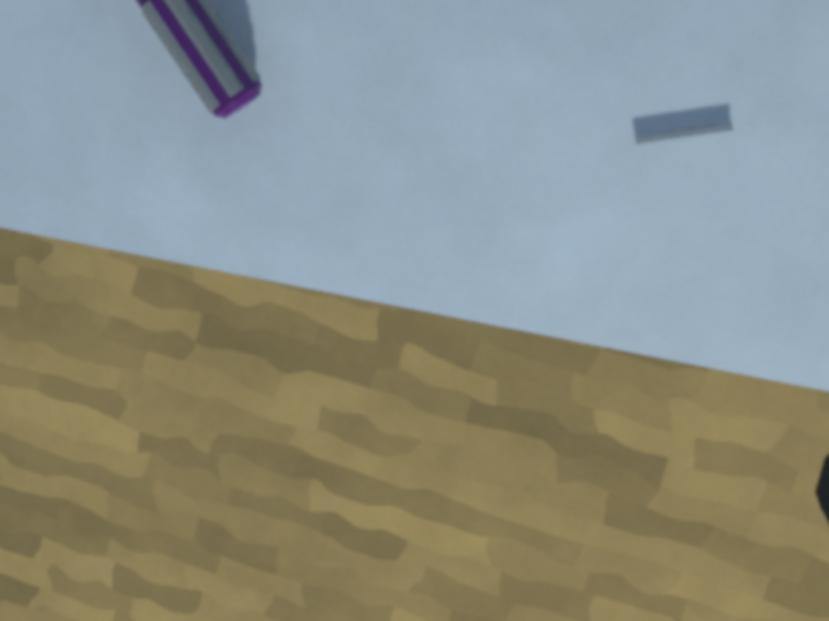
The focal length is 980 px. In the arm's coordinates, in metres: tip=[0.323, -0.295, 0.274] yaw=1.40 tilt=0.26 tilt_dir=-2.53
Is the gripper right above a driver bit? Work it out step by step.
Driver bit: at (684, 133)
Where the gripper would land: (478, 129)
Gap right in the picture: about 0.075 m
Gap up in the picture: about 0.002 m
Picture right, in the arm's axes = (cos(yaw), sin(yaw)) = (cos(1.40), sin(1.40)) = (0.170, 0.985)
Picture up, in the arm's axes = (-sin(yaw), cos(yaw)) = (-0.985, 0.170)
Move = gap right * picture right + gap up * picture up = 0.075 * (0.170, 0.985) + 0.002 * (-0.985, 0.170) = (0.011, 0.074) m
Goal = tip + move = (0.323, -0.295) + (0.011, 0.074) = (0.334, -0.221) m
Distance to move = sqrt(0.011^2 + 0.074^2) = 0.075 m
Lined up (within 0.02 m)? 0.075 >= 0.02, so no
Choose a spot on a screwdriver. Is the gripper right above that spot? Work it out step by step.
Screwdriver: at (174, 4)
Where the gripper would land: (478, 129)
Gap right in the picture: about -0.114 m
Gap up in the picture: about 0.045 m
Picture right, in the arm's axes = (cos(yaw), sin(yaw)) = (cos(1.40), sin(1.40)) = (0.170, 0.985)
Picture up, in the arm's axes = (-sin(yaw), cos(yaw)) = (-0.985, 0.170)
Move = gap right * picture right + gap up * picture up = -0.114 * (0.170, 0.985) + 0.045 * (-0.985, 0.170) = (-0.064, -0.105) m
Goal = tip + move = (0.323, -0.295) + (-0.064, -0.105) = (0.259, -0.400) m
Distance to move = sqrt((-0.064)^2 + (-0.105)^2) = 0.123 m
Lined up (within 0.02 m)? 0.123 >= 0.02, so no
